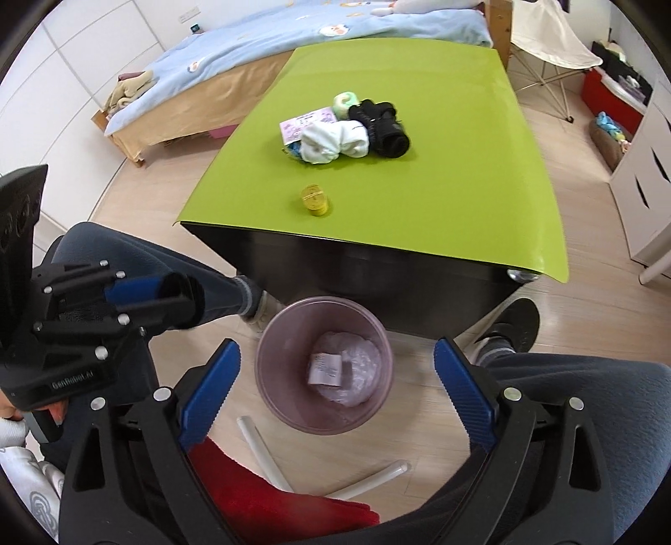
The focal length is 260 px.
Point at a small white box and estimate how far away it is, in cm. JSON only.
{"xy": [325, 369], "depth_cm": 51.2}
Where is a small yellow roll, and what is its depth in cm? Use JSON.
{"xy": [315, 200], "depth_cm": 22.7}
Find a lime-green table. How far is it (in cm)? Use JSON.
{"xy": [440, 201], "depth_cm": 21.4}
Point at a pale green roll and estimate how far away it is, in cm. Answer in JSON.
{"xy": [345, 101], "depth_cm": 25.6}
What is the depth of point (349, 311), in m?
0.401
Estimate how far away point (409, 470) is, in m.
0.416
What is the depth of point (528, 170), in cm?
21.1
